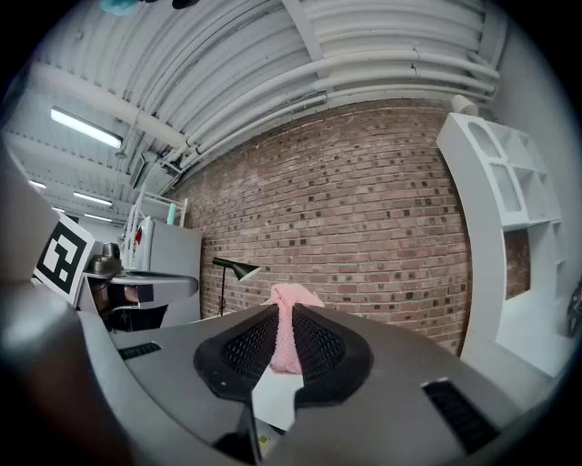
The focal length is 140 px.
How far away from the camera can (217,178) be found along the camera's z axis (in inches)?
55.98

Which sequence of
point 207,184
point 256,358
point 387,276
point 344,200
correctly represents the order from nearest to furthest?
point 256,358
point 387,276
point 344,200
point 207,184

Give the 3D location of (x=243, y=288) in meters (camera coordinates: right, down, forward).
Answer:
(-0.373, 0.422, 1.039)

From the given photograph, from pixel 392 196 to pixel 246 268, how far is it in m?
0.970

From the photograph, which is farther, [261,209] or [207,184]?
[207,184]

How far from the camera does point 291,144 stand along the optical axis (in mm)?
1073

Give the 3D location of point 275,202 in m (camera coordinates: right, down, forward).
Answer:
(-0.111, -0.258, 1.037)

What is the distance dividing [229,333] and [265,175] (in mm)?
1221

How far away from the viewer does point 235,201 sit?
122.5cm

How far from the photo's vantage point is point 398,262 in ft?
2.112

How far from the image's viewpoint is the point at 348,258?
76.7cm

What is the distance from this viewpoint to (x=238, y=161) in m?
1.318

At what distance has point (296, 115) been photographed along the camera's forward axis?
1.115 m

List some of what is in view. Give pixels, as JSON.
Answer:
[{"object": "pink cloth", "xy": [289, 339]}]

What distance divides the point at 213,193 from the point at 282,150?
0.903 meters

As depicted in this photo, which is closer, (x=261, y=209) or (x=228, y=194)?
(x=261, y=209)

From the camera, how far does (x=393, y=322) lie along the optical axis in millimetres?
589

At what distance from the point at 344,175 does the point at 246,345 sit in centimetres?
100.2
